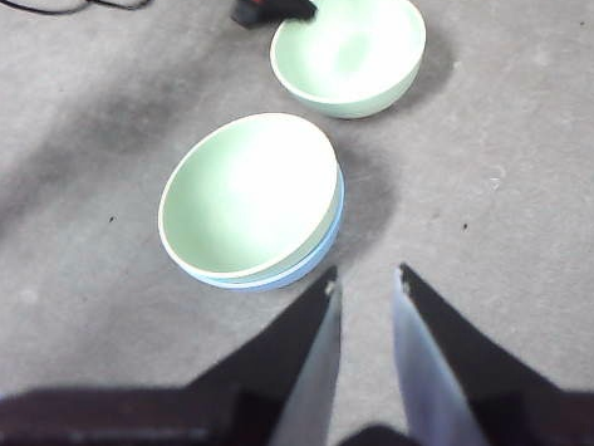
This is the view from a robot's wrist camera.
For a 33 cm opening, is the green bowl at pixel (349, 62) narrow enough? yep
